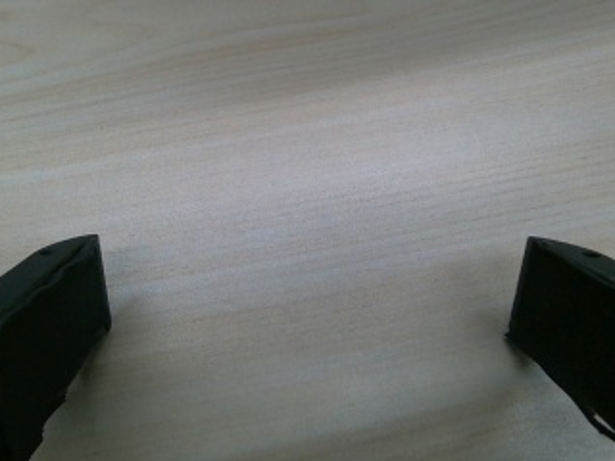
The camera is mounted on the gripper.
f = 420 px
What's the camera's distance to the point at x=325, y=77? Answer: 13.6cm
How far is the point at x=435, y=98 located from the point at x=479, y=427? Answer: 9.4cm
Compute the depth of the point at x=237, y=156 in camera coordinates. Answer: 12.0cm
